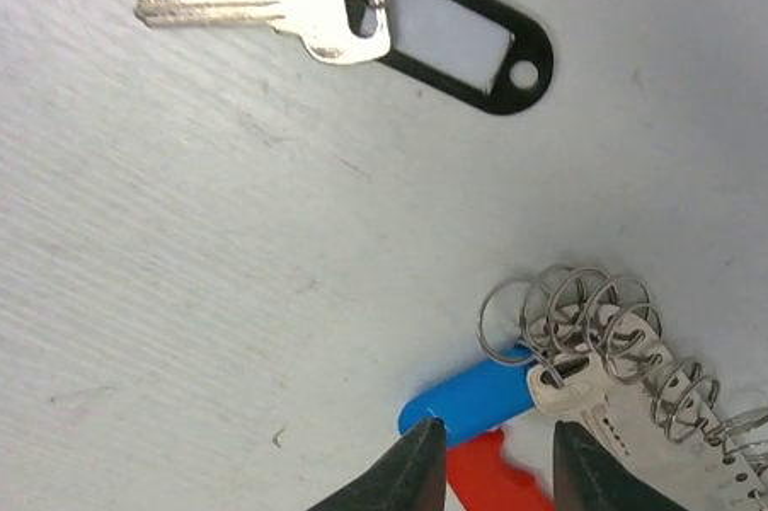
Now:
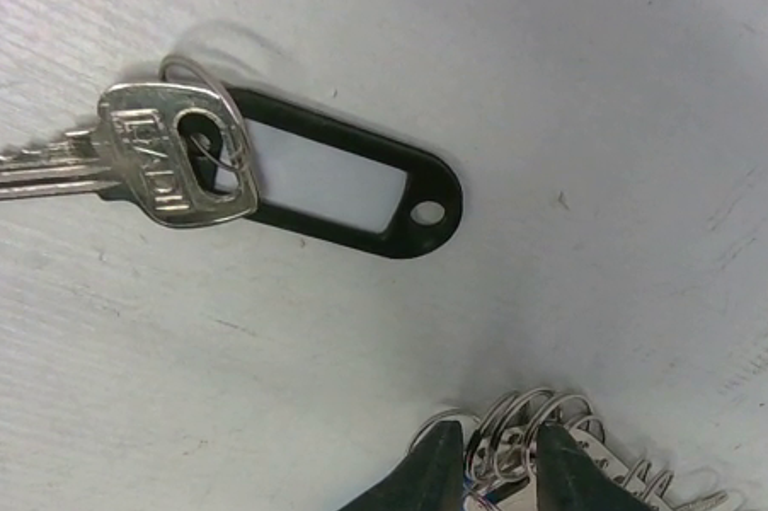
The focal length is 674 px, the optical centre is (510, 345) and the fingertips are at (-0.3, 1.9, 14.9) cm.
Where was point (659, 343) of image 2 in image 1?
[715, 234]
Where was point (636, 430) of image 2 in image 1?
[689, 328]
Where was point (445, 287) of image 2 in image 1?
[529, 149]
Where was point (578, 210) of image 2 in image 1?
[649, 88]
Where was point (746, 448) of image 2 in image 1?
out of view
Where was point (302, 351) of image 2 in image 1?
[405, 201]
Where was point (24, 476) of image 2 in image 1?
[170, 293]
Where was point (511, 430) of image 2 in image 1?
[570, 308]
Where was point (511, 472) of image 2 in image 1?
[573, 349]
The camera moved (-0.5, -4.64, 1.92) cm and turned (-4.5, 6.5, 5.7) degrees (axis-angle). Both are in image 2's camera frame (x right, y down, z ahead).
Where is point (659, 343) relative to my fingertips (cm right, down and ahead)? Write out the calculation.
In image 1: (715, 234)
Lens distortion: small
Without the rotation = (715, 234) rotated by (4.5, -6.5, -5.7) degrees = (622, 167)
Parallax in y = 167 - 343 = -176 px
Pixels from centre = 167 - 345 = -178 px
Depth = (focal length · move down - pixels from centre · move ahead) / parallax = (674 · (-4.64) - (-178) · 1.92) / (-176) = (-3127.36 - (-341.76)) / (-176) = -2785.6 / (-176) = 15.8 cm
Right of the camera = (x - centre x) · depth / focal length = (659 - 510) · 15.8 / 674 = 3.5 cm
Down from the camera = (y - centre y) · depth / focal length = (343 - 345) · 15.8 / 674 = 0.0 cm
Offset = (right, down, depth) - fingertips = (3.5, 0.0, 15.8) - (-0.3, 1.9, 14.9) = (3.8, -1.9, 0.9) cm
Would closing now pinch that exact spot? no
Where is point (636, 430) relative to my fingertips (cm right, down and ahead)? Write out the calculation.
In image 1: (689, 328)
Lens distortion: small
Without the rotation = (689, 328) rotated by (4.5, -6.5, -5.7) degrees = (605, 262)
Parallax in y = 262 - 430 = -168 px
Pixels from centre = 262 - 345 = -83 px
Depth = (focal length · move down - pixels from centre · move ahead) / parallax = (674 · (-4.64) - (-83) · 1.92) / (-168) = (-3127.36 - (-159.36)) / (-168) = -2968 / (-168) = 17.7 cm
Right of the camera = (x - centre x) · depth / focal length = (636 - 510) · 17.7 / 674 = 3.3 cm
Down from the camera = (y - centre y) · depth / focal length = (430 - 345) · 17.7 / 674 = 2.2 cm
Offset = (right, down, depth) - fingertips = (3.3, 2.2, 17.7) - (-0.3, 1.9, 14.9) = (3.6, 0.3, 2.8) cm
Would closing now pinch that exact spot? no
